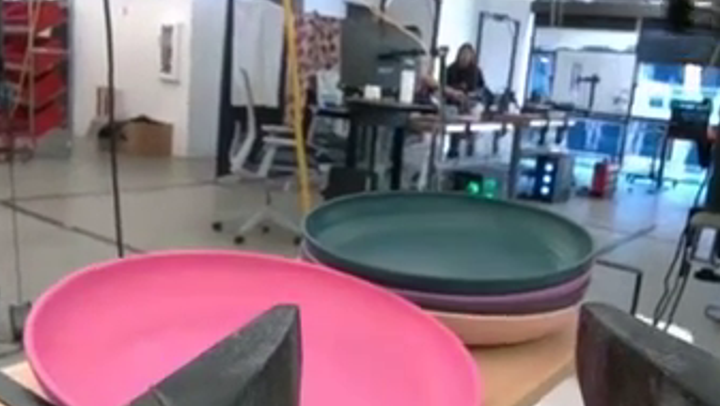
The nearer to the camera, of pixel (268, 13) and pixel (285, 169), is pixel (285, 169).
Measured from the camera, pixel (327, 41) is five hundred two centimetres away.
As far as I can tell, pixel (614, 60) is five hundred eighteen centimetres from the camera.
Looking through the camera, pixel (669, 169) is about five hundred ten centimetres away.
The range from the camera to pixel (539, 45) is five hundred thirty-three centimetres.
Taking depth into account, pixel (327, 41) and pixel (669, 169) are two hundred seventy centimetres apart.
Looking through the camera, pixel (261, 144) is about five hundred sixteen centimetres away.
